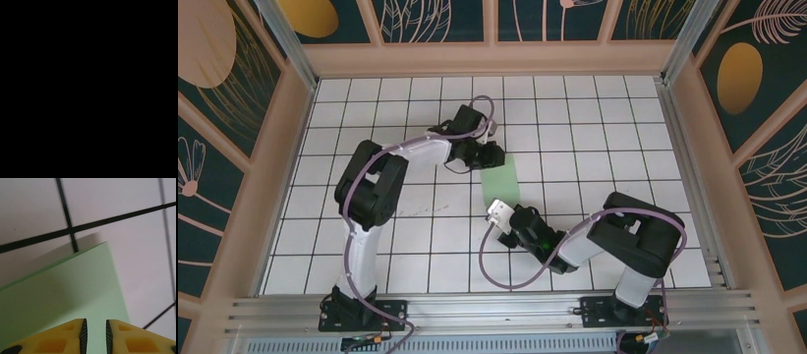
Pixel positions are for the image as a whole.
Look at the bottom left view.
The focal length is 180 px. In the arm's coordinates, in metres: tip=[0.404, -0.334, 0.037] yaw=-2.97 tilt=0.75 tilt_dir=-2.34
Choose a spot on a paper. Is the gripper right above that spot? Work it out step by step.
Paper: pixel (55, 302)
Spot straight below the gripper: (74, 314)
Error right in the image: about -0.012 m
Error up in the image: about 0.010 m
Image right, in the arm's axes = (cos(yaw), sin(yaw)) = (cos(-2.97), sin(-2.97)) = (-0.985, -0.171)
Image up, in the arm's axes = (-sin(yaw), cos(yaw)) = (0.171, -0.985)
Move = error right * image right + error up * image up = -0.012 * (-0.985, -0.171) + 0.010 * (0.171, -0.985) = (0.014, -0.008) m
Target = tip + move = (0.404, -0.334) + (0.014, -0.008) = (0.418, -0.342) m
Distance to move = sqrt(0.014^2 + (-0.008)^2) = 0.016 m
Lined up (within 0.02 m)? 0.016 < 0.02, so yes
